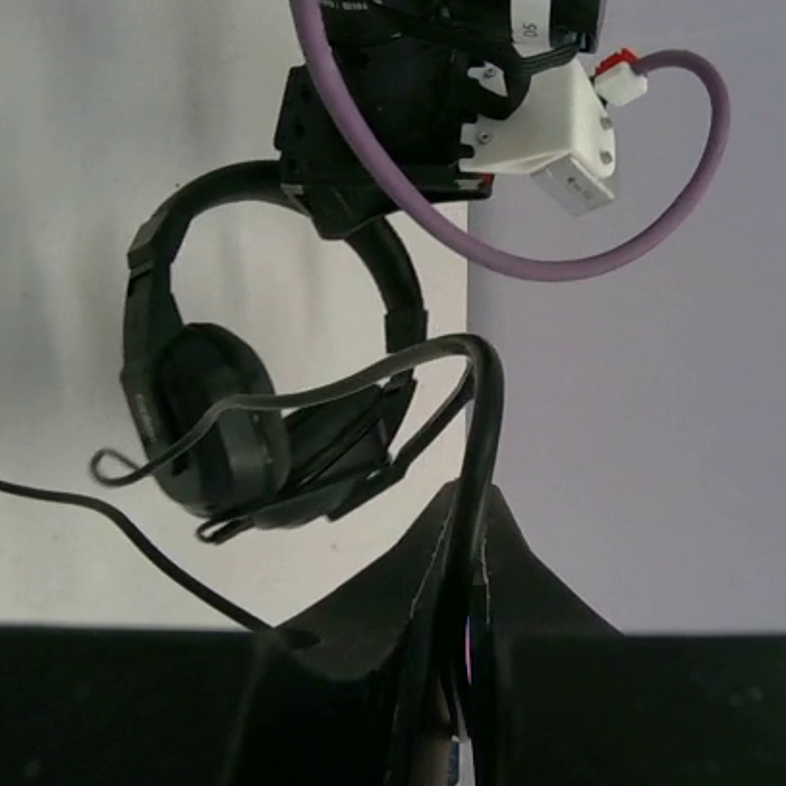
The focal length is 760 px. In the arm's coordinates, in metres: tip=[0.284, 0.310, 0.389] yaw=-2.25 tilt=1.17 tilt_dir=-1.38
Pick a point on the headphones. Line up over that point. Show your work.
Headphones: pixel (269, 470)
Going straight down, the gripper lands: left of the image
Error right in the image: about 0.105 m
Error up in the image: about -0.039 m
Image right, in the arm's axes = (cos(yaw), sin(yaw)) = (cos(-2.25), sin(-2.25)) = (-0.628, -0.778)
Image up, in the arm's axes = (-sin(yaw), cos(yaw)) = (0.778, -0.628)
Move = error right * image right + error up * image up = 0.105 * (-0.628, -0.778) + (-0.039) * (0.778, -0.628) = (-0.096, -0.057) m
Target = tip + move = (0.284, 0.310) + (-0.096, -0.057) = (0.188, 0.253) m
Distance to move = sqrt((-0.096)^2 + (-0.057)^2) = 0.112 m
Lined up already (within 0.02 m)? 0.112 >= 0.02, so no
